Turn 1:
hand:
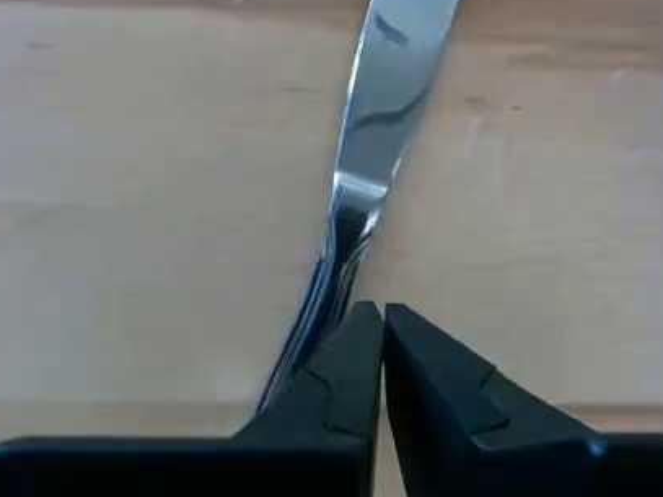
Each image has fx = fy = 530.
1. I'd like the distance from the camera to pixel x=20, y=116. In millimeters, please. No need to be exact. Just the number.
126
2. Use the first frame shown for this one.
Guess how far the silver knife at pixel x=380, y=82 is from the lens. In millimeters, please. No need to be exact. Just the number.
125
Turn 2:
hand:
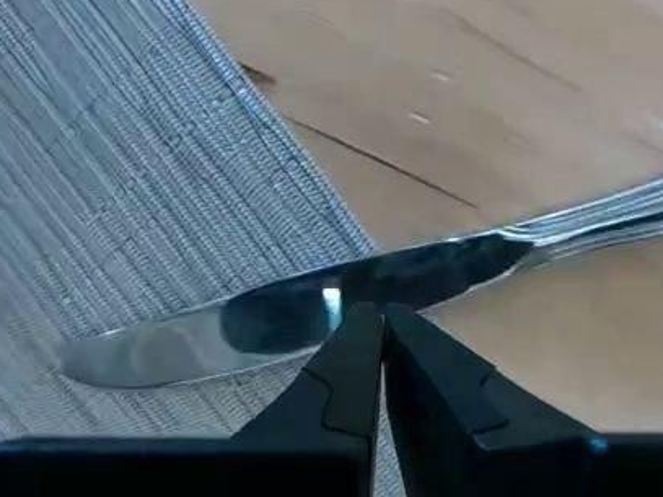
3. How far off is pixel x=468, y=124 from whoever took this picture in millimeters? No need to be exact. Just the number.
117
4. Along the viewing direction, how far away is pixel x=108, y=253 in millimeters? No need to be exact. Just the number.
137
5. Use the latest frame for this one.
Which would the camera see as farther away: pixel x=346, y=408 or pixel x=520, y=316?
pixel x=520, y=316
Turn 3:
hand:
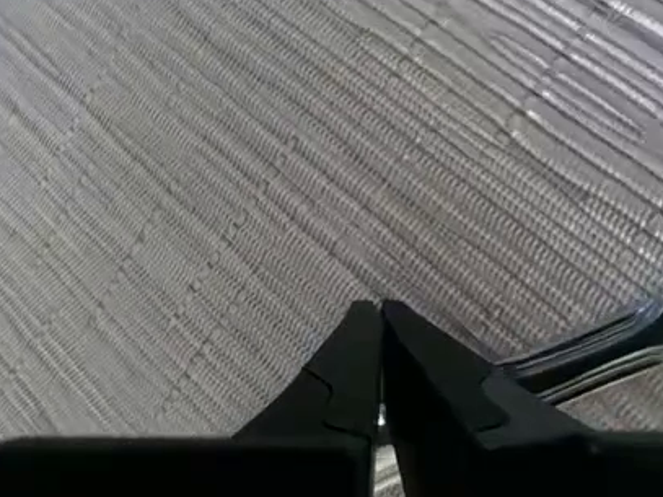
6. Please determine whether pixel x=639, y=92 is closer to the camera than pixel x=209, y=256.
Yes.
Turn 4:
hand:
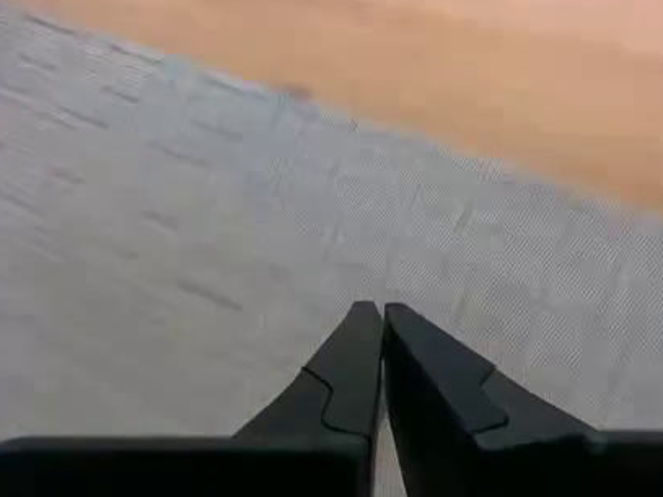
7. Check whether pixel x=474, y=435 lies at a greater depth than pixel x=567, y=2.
No.
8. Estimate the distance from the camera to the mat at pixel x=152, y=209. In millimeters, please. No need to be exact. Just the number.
233
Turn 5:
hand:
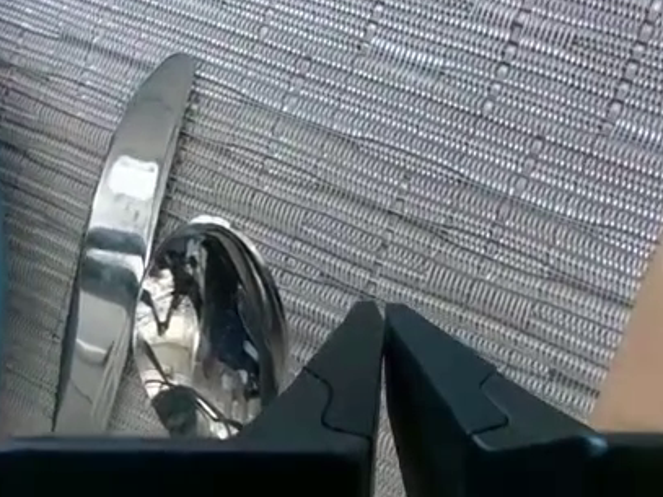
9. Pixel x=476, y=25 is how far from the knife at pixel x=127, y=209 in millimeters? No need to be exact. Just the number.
93
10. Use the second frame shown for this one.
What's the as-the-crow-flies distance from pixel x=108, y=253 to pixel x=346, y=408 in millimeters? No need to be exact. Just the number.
95
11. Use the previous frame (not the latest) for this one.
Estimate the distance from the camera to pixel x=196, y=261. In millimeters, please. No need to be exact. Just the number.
223
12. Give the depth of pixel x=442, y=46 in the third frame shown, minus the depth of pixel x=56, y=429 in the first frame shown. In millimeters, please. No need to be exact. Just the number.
-23
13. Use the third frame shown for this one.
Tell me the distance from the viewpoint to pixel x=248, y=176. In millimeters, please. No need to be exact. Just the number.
122
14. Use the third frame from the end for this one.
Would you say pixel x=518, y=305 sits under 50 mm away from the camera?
No.
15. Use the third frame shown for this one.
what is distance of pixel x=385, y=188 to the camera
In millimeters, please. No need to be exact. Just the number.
109
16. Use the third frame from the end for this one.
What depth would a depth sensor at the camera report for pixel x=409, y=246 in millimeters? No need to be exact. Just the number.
108
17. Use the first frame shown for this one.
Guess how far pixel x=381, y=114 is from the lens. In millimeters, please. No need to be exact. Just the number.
126
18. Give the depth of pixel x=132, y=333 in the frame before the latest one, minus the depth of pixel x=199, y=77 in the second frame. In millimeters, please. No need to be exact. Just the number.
99
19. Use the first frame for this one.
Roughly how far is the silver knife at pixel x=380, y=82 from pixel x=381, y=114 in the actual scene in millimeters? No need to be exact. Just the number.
8
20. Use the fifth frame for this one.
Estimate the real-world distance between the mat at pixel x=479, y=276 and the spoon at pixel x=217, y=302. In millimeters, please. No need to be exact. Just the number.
61
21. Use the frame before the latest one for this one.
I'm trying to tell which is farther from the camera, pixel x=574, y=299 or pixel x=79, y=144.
pixel x=79, y=144
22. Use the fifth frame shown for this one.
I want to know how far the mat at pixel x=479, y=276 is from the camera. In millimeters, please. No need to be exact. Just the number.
116
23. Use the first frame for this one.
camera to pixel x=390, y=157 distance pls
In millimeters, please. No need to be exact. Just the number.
126
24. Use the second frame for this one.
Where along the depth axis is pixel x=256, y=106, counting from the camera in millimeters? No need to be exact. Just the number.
125
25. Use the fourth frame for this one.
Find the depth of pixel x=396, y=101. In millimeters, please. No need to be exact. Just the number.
214
